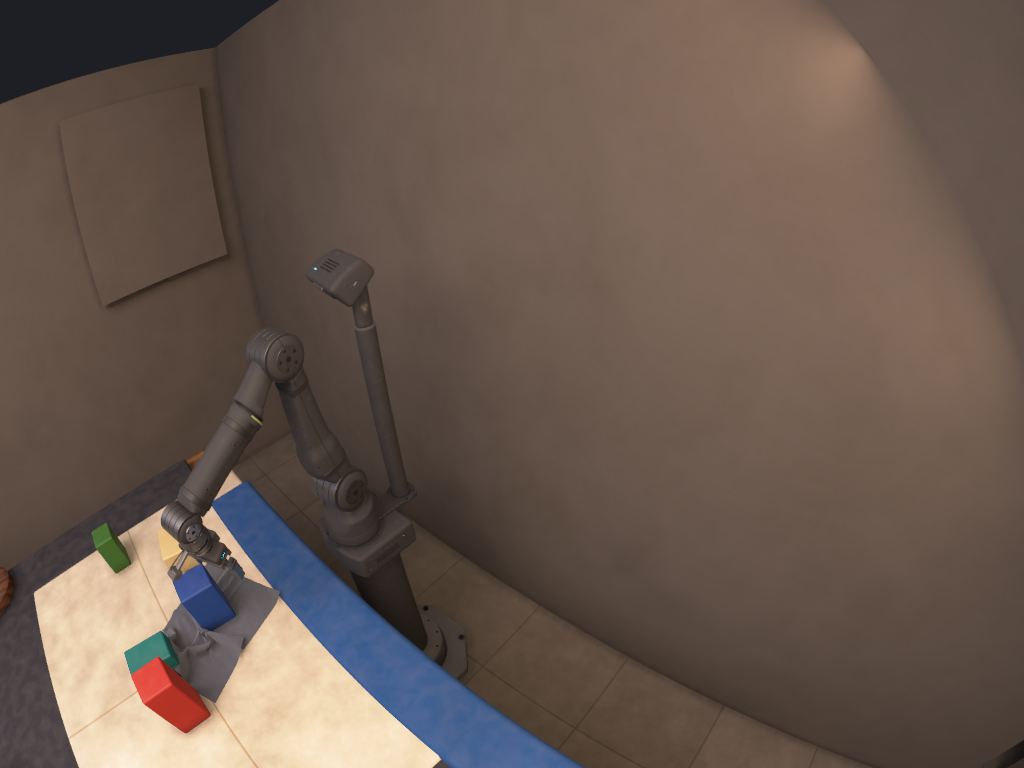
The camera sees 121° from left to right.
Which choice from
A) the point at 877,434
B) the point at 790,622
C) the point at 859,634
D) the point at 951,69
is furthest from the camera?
the point at 790,622

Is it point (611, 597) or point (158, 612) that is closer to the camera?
point (158, 612)

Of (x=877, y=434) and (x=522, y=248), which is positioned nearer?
(x=877, y=434)

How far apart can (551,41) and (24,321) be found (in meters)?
2.539

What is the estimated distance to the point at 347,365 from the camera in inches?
82.40

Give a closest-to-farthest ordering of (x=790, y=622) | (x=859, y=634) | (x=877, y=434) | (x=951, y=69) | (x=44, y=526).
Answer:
(x=951, y=69) < (x=877, y=434) < (x=859, y=634) < (x=790, y=622) < (x=44, y=526)

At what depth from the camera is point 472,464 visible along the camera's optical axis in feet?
5.817

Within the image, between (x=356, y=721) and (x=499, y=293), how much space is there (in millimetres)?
1120

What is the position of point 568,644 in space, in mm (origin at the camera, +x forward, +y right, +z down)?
(1787, 232, 1069)

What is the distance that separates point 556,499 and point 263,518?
93.9cm

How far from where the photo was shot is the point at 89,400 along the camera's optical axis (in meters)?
1.870

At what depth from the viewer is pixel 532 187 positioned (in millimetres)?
1078

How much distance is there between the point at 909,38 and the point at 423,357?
1615mm

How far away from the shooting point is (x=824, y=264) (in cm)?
73.8

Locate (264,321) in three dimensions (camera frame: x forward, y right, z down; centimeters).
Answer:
(260.8, -146.8, -37.1)

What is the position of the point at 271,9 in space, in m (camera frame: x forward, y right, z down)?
(1.366, -0.964, -1.501)

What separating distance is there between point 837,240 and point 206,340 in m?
2.853

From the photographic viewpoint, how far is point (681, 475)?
1.171 meters

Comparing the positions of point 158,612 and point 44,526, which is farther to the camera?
point 44,526

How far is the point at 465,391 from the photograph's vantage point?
1599 millimetres

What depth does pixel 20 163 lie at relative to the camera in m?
1.216

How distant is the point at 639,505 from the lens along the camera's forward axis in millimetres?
1313

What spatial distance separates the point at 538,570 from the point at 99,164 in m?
2.706
